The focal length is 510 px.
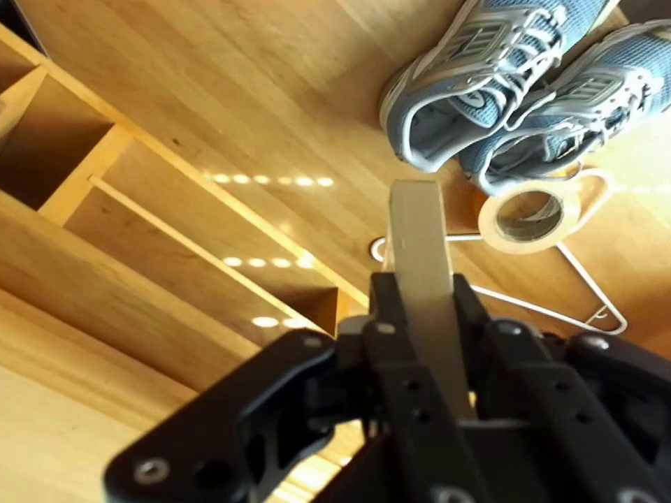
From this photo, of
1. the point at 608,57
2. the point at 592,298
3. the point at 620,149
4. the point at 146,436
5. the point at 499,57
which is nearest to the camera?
the point at 146,436

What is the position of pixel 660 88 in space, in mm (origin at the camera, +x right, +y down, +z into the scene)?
(318, -160, 512)

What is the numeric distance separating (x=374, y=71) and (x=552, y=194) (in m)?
0.252

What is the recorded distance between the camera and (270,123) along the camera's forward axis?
61.3 centimetres

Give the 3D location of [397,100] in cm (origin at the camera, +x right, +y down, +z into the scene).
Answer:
(6.5, -15.9, 54.4)

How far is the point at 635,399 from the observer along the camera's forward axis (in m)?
0.110

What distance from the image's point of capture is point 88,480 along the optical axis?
31.4 cm

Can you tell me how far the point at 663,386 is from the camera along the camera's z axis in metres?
0.106

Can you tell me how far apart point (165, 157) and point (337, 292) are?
0.732 ft

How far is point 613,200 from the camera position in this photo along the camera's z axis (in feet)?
2.173

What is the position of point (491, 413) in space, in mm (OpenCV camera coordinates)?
(36, 37, 119)

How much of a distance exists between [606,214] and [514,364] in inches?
25.73

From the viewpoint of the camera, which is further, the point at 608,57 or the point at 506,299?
the point at 506,299

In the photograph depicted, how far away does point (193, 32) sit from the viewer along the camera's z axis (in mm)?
549

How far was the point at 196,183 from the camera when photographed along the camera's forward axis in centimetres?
48.1

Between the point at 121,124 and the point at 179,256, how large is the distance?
0.131m

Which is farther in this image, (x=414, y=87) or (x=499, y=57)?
(x=414, y=87)

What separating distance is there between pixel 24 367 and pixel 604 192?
2.123ft

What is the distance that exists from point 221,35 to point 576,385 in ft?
1.793

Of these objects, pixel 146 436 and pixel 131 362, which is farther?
pixel 131 362

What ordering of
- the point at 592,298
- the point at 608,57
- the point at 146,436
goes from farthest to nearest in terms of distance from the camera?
the point at 592,298 > the point at 608,57 > the point at 146,436

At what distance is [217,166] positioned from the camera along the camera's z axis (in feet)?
2.145

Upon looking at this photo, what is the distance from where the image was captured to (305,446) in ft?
0.389
